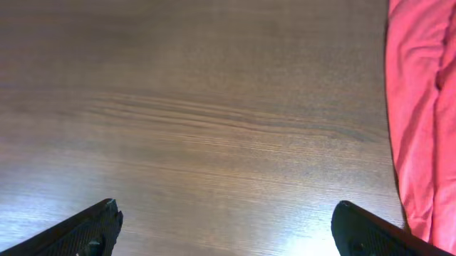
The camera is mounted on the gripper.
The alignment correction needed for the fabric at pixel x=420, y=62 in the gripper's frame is twenty-seven centimetres to the right and two centimetres up.
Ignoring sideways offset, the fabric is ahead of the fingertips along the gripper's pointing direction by twenty-six centimetres.
